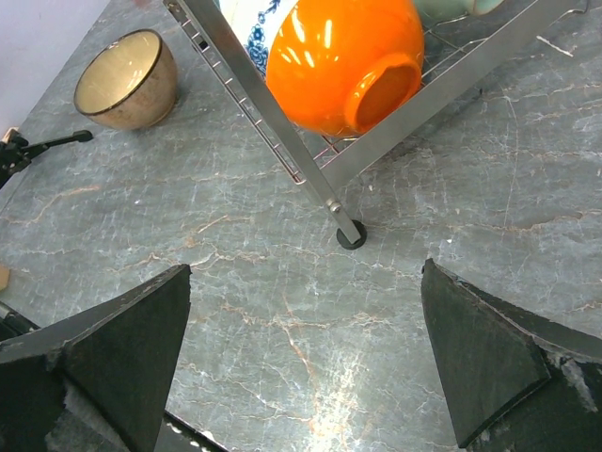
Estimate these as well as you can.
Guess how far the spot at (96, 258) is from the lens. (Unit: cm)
44.2
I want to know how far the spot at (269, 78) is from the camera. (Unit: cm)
25.9
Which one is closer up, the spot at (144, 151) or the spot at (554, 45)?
spot at (554, 45)
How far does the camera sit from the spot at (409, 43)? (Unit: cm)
24.8
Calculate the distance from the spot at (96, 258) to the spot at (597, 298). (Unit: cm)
44.7
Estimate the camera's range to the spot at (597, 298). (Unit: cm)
23.5
